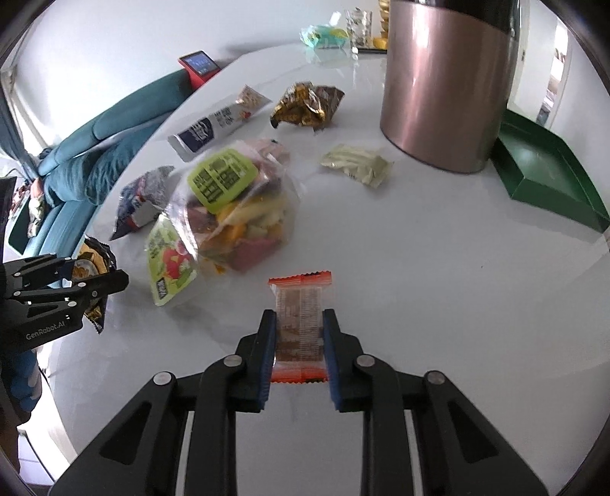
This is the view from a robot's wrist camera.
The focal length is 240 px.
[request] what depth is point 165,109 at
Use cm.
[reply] Point 165,109 sits about 73.1 cm away.
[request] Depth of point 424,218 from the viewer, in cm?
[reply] Depth: 17.3 cm.
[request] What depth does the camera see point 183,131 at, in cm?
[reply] Maybe 23.2 cm.
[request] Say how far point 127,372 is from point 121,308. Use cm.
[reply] Estimated: 6.0 cm.
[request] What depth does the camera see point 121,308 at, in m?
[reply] Maybe 0.167 m.
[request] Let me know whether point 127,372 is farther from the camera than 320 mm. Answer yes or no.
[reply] No.
